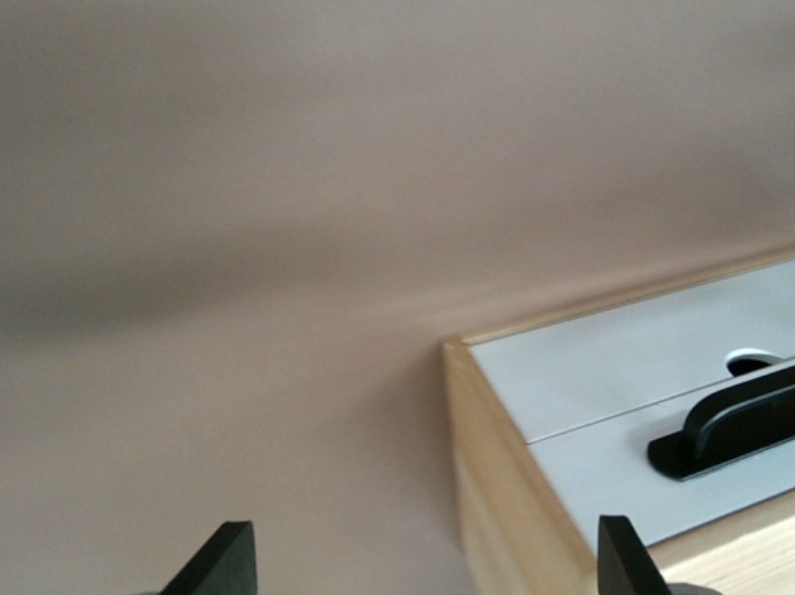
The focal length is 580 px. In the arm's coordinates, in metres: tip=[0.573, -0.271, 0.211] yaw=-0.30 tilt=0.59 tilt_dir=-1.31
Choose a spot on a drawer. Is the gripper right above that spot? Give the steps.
Drawer: pixel (576, 371)
Spot straight below the gripper: (317, 223)
Offset right in the picture ≈ 0.139 m
Offset up in the picture ≈ -0.097 m
Picture right, in the arm's axes = (cos(yaw), sin(yaw)) = (cos(-0.30), sin(-0.30)) = (0.955, -0.296)
Picture up, in the arm's axes = (-sin(yaw), cos(yaw)) = (0.296, 0.955)
Move = offset right · picture right + offset up · picture up = 0.139 · (0.955, -0.296) + (-0.097) · (0.296, 0.955) = (0.104, -0.134) m
Target = tip + move = (0.573, -0.271) + (0.104, -0.134) = (0.677, -0.405) m
Length of the move = √(0.104² + (-0.134)²) = 0.170 m
Lined up (within 0.02 m)? 0.170 ≥ 0.02, so no
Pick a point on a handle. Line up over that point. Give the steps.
Handle: pixel (789, 401)
Spot straight below the gripper: (317, 223)
Offset right in the picture ≈ 0.217 m
Offset up in the picture ≈ -0.074 m
Picture right, in the arm's axes = (cos(yaw), sin(yaw)) = (cos(-0.30), sin(-0.30)) = (0.955, -0.296)
Picture up, in the arm's axes = (-sin(yaw), cos(yaw)) = (0.296, 0.955)
Move = offset right · picture right + offset up · picture up = 0.217 · (0.955, -0.296) + (-0.074) · (0.296, 0.955) = (0.185, -0.135) m
Target = tip + move = (0.573, -0.271) + (0.185, -0.135) = (0.758, -0.406) m
Length of the move = √(0.185² + (-0.135)²) = 0.229 m
Already lined up (within 0.02 m)? 0.229 ≥ 0.02, so no
